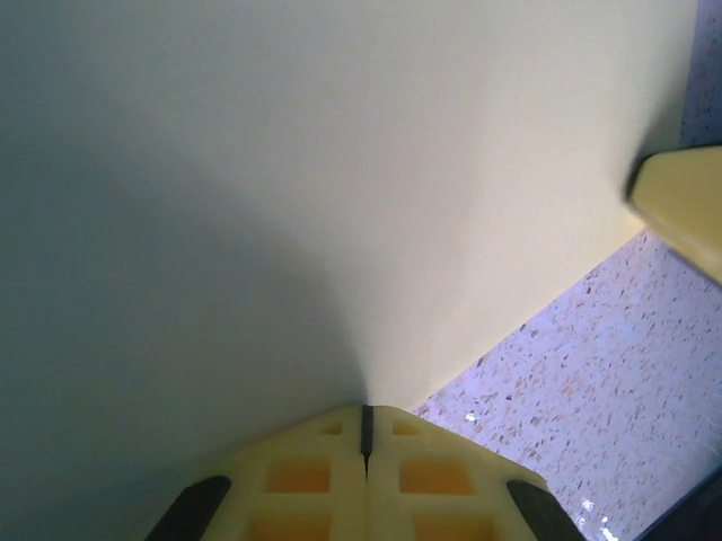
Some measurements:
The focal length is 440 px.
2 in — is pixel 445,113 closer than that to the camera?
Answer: no
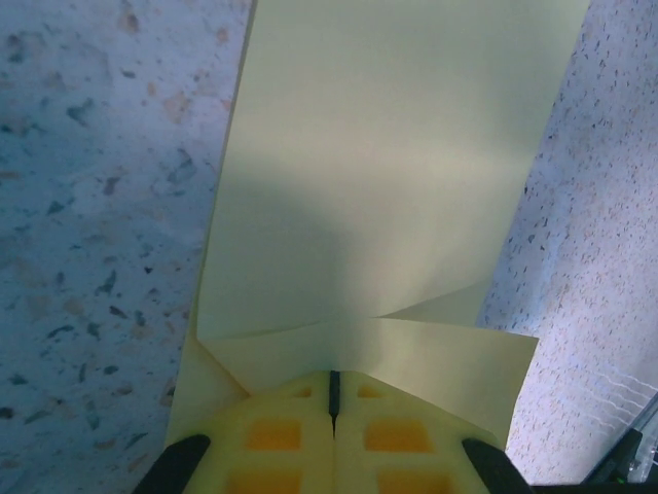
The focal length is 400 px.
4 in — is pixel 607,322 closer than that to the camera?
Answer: no
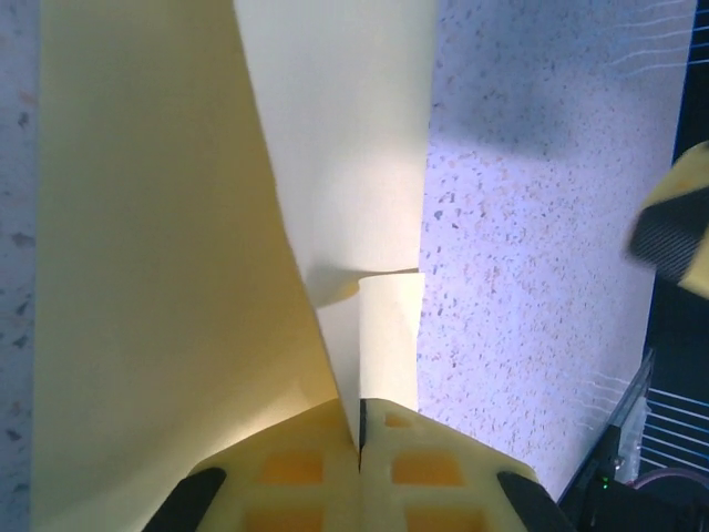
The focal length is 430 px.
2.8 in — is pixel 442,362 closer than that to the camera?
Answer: no
